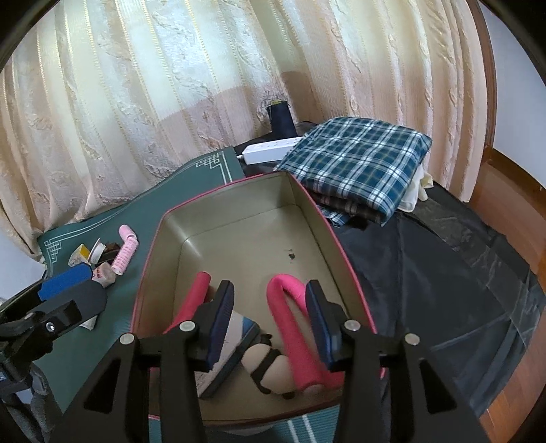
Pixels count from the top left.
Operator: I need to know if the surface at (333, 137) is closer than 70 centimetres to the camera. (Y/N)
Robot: Y
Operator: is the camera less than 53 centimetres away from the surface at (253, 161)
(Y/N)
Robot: Y
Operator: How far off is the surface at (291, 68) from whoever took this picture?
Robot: 43.3 centimetres
